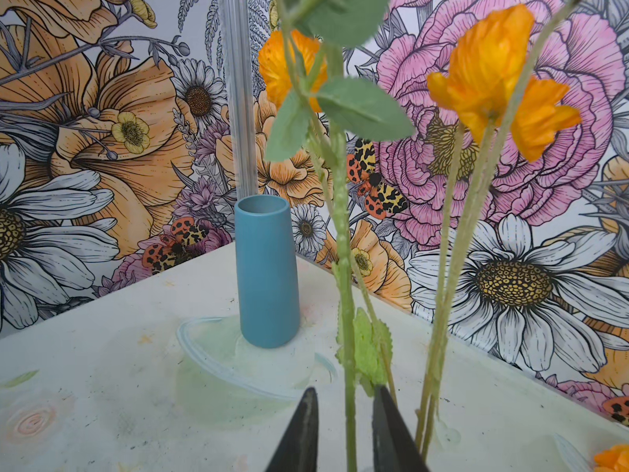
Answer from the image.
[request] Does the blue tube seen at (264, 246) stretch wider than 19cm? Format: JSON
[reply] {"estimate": false}
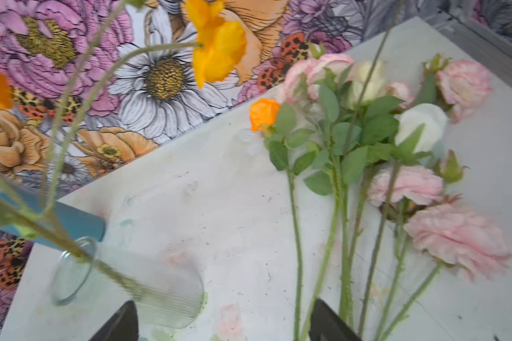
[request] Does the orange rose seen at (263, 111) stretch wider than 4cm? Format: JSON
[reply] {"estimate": true}
